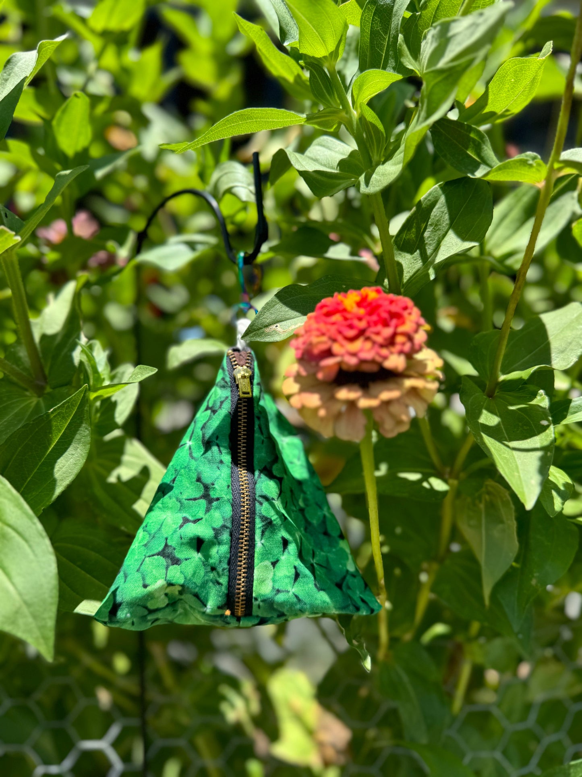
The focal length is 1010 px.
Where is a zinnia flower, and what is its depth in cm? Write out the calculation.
Location: (361, 364)
Endpoints: (299, 413), (422, 318)
Apparent size = √((422 - 299)² + (413 - 318)²) = 155 px
Actual size ≈ 6.0 cm
Distance from the camera = focal length × actual size / apparent size = 1010 × 6.0 / 155 = 39.1 cm
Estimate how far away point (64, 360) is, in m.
0.52
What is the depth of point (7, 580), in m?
0.40
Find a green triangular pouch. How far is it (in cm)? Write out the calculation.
Location: (237, 524)
Endpoints: (216, 625), (251, 352)
Apparent size = √((251 - 216)² + (625 - 352)²) = 275 px
Actual size ≈ 11.9 cm
Distance from the camera = focal length × actual size / apparent size = 1010 × 11.9 / 275 = 43.7 cm
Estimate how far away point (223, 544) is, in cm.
43.4
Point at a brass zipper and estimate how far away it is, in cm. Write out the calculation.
Location: (244, 476)
Endpoints: (240, 353), (242, 614)
Apparent size = √((242 - 240)² + (614 - 353)²) = 261 px
Actual size ≈ 11.5 cm
Distance from the camera = focal length × actual size / apparent size = 1010 × 11.5 / 261 = 44.5 cm
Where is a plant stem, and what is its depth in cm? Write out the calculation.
Location: (374, 536)
Endpoints: (369, 417), (383, 657)
Apparent size = √((383 - 369)² + (657 - 417)²) = 240 px
Actual size ≈ 10.6 cm
Distance from the camera = focal length × actual size / apparent size = 1010 × 10.6 / 240 = 44.6 cm
